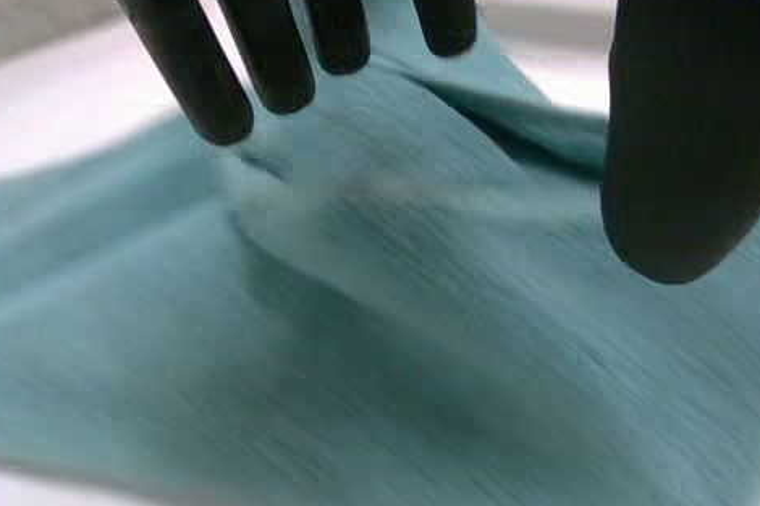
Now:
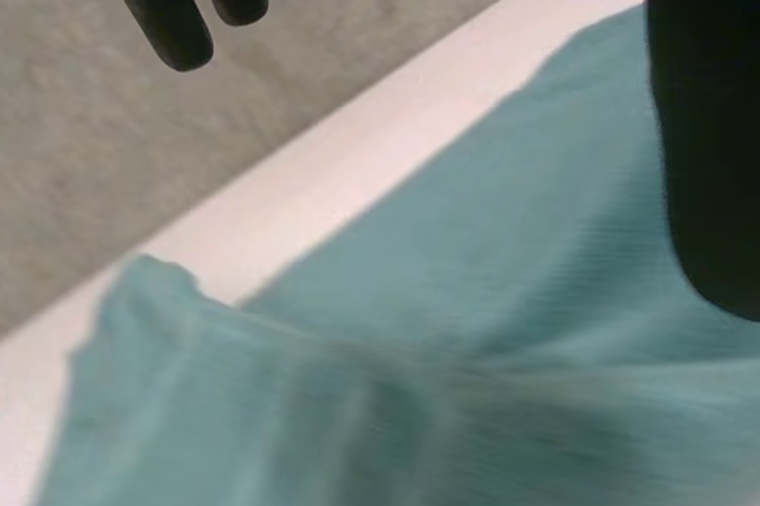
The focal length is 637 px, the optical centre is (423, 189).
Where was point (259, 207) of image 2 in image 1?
[31, 89]
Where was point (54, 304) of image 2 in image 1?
out of view
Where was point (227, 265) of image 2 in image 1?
out of view
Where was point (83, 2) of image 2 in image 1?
out of view
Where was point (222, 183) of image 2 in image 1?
[0, 59]
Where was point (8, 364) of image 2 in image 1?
out of view
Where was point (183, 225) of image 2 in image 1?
out of view
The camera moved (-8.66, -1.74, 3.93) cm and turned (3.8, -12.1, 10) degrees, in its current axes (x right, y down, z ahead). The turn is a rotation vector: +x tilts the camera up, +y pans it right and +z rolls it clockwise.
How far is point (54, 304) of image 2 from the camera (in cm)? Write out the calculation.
Same point in image 1: out of view, so can't triangulate
Depth ≈ 65.0 cm
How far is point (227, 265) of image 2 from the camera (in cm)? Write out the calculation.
Same point in image 1: out of view, so can't triangulate
Depth ≈ 57.6 cm
